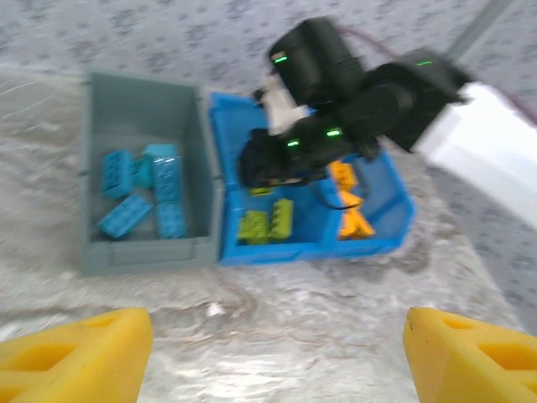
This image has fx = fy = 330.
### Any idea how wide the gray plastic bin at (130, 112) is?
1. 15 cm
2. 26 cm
1.

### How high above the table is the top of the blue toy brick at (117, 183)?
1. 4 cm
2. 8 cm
1.

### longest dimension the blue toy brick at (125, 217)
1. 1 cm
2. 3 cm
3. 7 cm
3.

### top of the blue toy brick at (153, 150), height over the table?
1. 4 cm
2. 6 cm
1.

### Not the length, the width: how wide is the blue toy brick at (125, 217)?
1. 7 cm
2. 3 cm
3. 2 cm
2.

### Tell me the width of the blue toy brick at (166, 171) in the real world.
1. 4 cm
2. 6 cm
1.

